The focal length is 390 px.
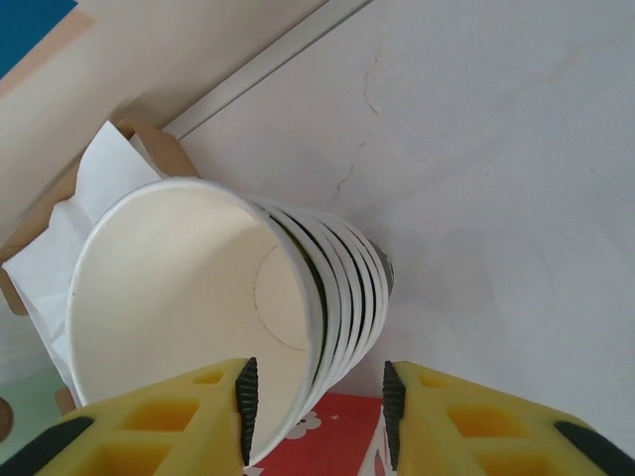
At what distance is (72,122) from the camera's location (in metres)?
0.33

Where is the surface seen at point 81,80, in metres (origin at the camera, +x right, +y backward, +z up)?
(-0.179, -0.295, 0.120)

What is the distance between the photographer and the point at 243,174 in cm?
34.3

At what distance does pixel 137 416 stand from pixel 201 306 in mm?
98

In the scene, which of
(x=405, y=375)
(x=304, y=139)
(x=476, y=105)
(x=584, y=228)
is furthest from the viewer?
(x=304, y=139)

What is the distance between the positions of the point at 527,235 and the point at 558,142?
66mm

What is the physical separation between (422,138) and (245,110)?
0.15 metres

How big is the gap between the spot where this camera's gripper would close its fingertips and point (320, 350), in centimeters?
2.0

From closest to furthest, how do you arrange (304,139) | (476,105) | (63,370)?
1. (476,105)
2. (304,139)
3. (63,370)

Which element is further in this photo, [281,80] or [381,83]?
[281,80]

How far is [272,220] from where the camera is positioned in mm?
115

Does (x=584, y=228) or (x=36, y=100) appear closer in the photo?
(x=584, y=228)

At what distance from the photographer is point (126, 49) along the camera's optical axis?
0.29 m

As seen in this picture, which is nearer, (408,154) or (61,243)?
(408,154)

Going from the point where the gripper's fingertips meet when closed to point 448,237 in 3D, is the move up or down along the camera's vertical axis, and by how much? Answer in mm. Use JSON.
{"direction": "up", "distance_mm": 34}

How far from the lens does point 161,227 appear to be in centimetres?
13.9

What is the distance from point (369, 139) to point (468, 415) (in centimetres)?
26.0

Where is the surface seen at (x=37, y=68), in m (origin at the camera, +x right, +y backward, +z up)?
(-0.195, -0.270, 0.118)

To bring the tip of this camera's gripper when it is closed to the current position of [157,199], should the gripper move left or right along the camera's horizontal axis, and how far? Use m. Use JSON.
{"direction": "left", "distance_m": 0.053}

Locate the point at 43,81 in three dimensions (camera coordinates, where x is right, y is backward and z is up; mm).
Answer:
(-199, -281, 114)

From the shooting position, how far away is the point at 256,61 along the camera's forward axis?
348 millimetres

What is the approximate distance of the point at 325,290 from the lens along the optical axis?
4.77 inches

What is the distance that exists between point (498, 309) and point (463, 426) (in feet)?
0.74

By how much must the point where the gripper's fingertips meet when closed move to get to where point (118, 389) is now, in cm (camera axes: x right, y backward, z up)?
(-6.8, -3.7, -1.8)

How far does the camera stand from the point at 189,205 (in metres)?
0.14

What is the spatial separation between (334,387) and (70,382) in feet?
0.79

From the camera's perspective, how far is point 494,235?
0.27 metres
